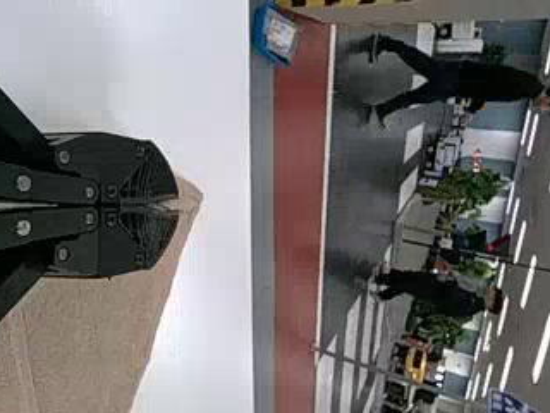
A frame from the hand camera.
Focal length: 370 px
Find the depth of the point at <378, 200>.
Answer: 16.8 feet.
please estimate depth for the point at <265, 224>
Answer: 7.9 feet.
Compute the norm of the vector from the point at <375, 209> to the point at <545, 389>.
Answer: 12.7 feet.
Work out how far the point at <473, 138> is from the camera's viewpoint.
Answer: 44.8 feet.
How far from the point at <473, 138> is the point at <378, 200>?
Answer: 35.4 feet.
